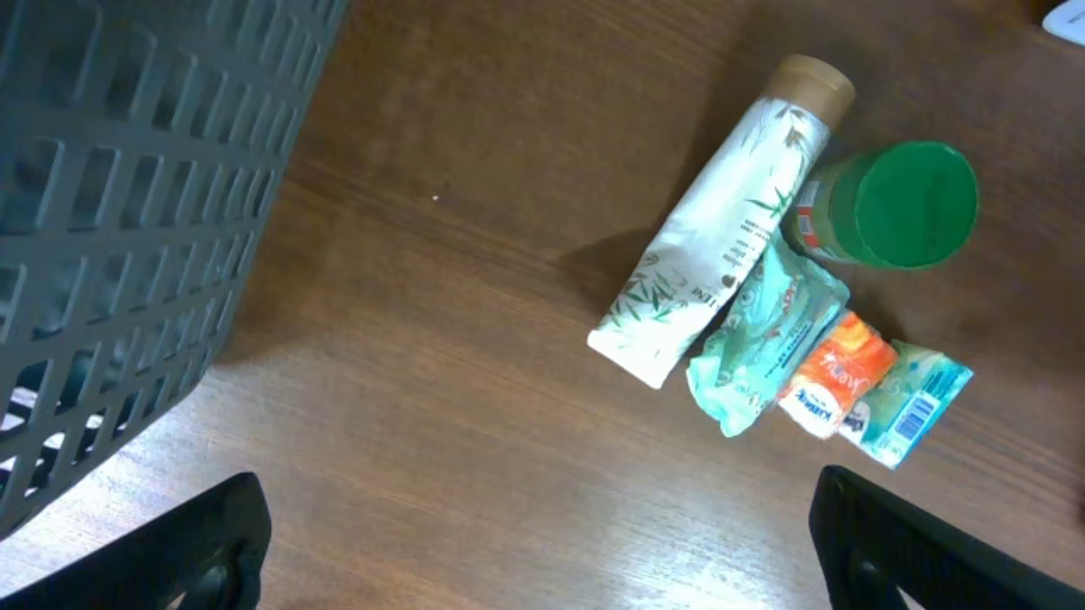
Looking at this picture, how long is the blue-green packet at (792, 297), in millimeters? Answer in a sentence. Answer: It's about 117 millimetres long.
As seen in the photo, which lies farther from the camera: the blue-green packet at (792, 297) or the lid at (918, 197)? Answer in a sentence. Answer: The blue-green packet is the farther one.
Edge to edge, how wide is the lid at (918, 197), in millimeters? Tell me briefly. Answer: Around 65 millimetres, I'd say.
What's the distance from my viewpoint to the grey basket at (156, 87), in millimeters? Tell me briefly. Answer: Maybe 171 millimetres.
